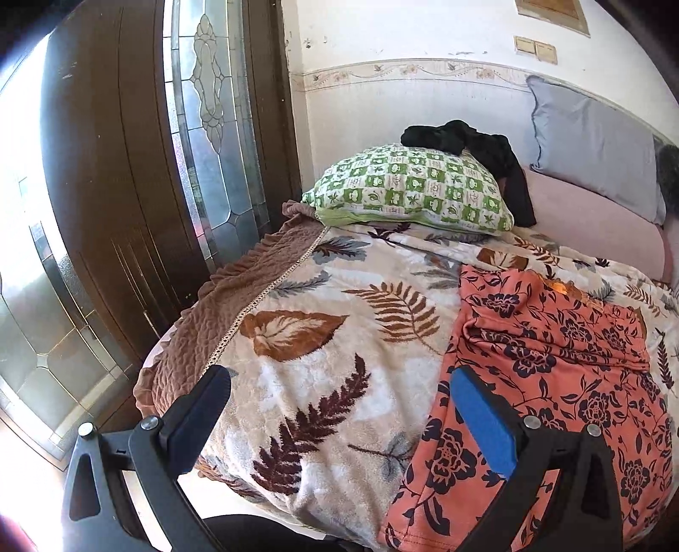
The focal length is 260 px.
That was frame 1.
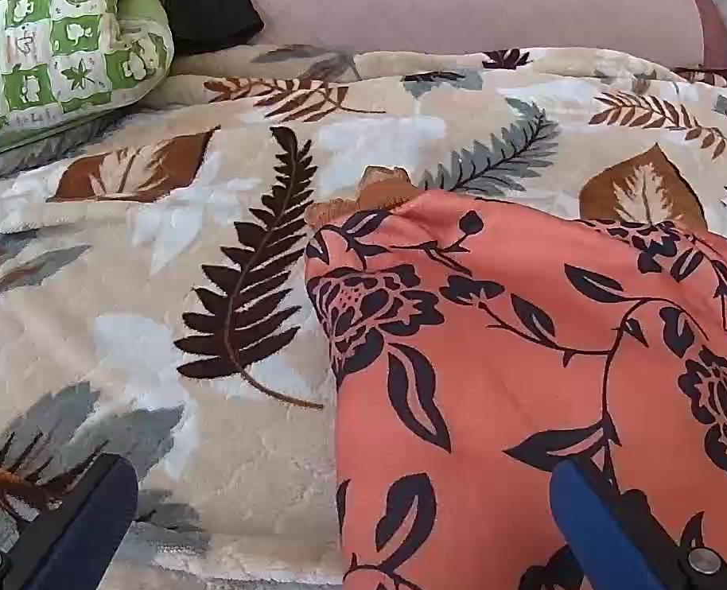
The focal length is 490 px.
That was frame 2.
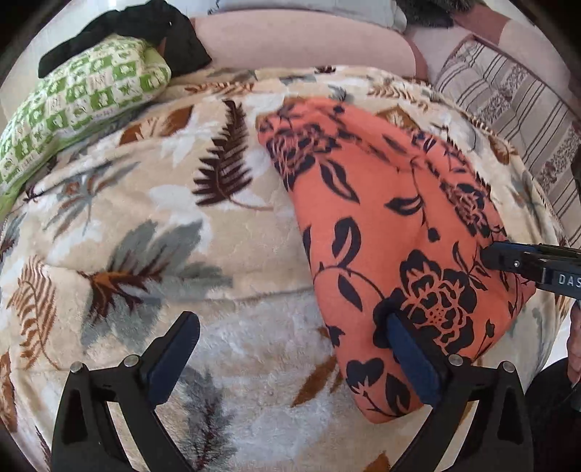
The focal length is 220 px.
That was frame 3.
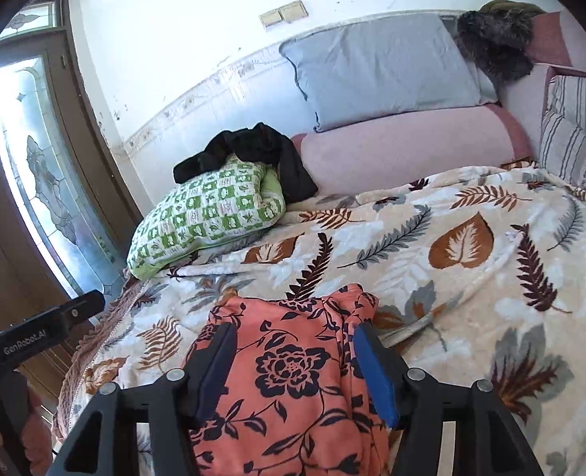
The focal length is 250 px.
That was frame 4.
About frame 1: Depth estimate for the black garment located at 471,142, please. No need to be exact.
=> 0.59 metres
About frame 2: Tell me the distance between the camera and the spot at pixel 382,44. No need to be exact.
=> 0.48 metres
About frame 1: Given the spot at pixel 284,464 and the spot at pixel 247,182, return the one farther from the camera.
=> The spot at pixel 247,182
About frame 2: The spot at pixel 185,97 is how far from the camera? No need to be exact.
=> 0.44 metres
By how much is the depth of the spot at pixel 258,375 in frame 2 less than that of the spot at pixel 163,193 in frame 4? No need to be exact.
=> 0.96 metres
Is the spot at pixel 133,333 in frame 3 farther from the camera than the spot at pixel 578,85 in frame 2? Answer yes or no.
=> No
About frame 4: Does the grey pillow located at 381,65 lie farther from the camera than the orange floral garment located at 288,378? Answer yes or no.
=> Yes
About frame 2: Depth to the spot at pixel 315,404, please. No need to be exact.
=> 0.21 metres
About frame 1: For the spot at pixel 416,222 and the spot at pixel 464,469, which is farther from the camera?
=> The spot at pixel 416,222
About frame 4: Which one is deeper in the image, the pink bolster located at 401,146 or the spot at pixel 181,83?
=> The spot at pixel 181,83
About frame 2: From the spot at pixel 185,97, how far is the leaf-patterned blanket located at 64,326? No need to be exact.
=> 0.30 metres
